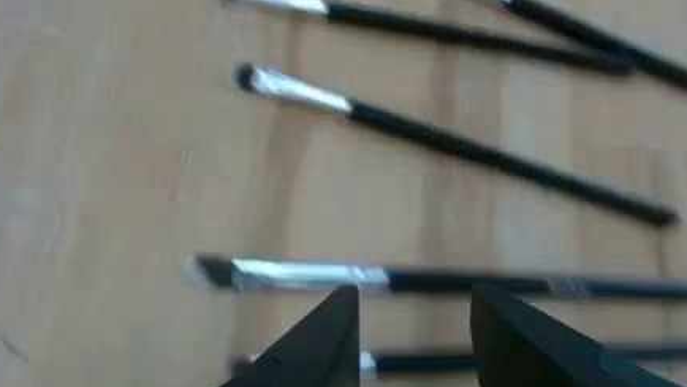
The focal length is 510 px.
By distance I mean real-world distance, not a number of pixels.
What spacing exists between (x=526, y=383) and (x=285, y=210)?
0.093 m

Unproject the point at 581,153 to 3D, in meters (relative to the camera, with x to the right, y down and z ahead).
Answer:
(0.079, -0.013, 0.167)

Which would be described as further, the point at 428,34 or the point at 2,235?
the point at 428,34

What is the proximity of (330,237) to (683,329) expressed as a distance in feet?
0.352

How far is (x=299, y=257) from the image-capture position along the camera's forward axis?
14.8 cm

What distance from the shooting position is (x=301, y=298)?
5.68 inches

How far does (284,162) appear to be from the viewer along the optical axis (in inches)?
6.33

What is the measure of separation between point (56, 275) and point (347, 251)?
0.082 meters

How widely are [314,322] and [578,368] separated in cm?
4.1

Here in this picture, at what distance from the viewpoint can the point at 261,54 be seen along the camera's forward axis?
0.176m

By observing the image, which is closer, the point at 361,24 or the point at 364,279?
the point at 364,279

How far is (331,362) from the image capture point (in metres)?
0.071

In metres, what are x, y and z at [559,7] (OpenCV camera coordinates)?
(0.082, -0.070, 0.192)

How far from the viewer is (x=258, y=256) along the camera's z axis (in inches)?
5.84

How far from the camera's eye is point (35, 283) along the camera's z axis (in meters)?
0.143

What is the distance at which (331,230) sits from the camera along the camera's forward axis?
0.152 meters

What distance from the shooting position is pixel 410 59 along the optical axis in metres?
0.179

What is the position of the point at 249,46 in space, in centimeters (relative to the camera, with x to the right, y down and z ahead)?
(-3.2, -5.0, 17.8)

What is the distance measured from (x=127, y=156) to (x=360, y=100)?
0.245 ft

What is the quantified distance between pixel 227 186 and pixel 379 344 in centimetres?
6.5
